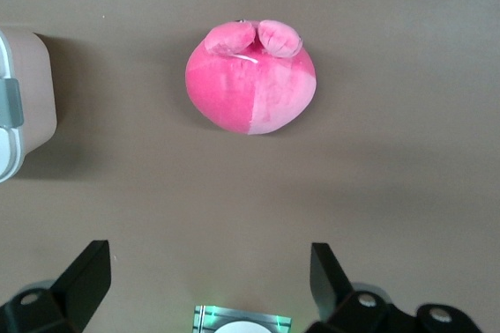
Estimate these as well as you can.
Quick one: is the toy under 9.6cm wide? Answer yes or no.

no

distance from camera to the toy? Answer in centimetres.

approximately 43.2cm

